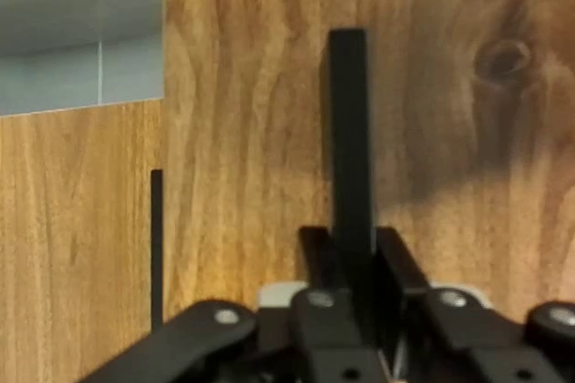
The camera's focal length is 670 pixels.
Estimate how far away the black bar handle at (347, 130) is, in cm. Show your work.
Physical size ≈ 5.7 cm
Edges: (343, 28), (354, 271)
Size in the image = √((354 - 343)² + (271 - 28)²) = 243 px
Depth = focal length · physical size / size in the image = 670 · 5.7 / 243 = 15.7 cm
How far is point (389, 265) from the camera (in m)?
0.14
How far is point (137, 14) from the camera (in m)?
0.73
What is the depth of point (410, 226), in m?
0.20
